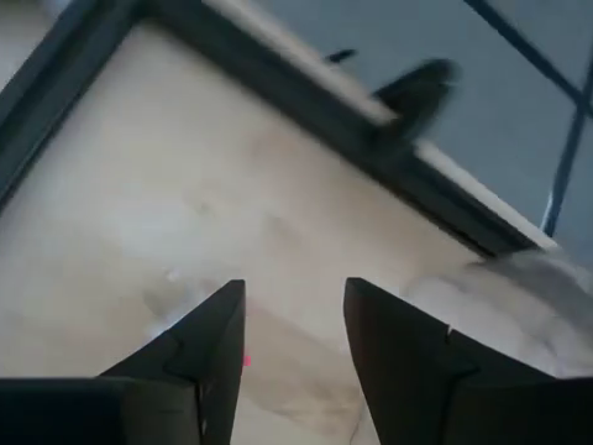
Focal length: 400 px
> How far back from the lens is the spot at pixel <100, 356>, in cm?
16.7 centimetres
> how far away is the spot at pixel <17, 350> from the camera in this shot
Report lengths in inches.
6.0 inches
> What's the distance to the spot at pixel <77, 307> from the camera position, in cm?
16.5 centimetres
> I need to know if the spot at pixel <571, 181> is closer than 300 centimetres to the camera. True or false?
true
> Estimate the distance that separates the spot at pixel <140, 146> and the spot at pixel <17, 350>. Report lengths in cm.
10.2 centimetres
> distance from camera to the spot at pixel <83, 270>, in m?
0.168 metres
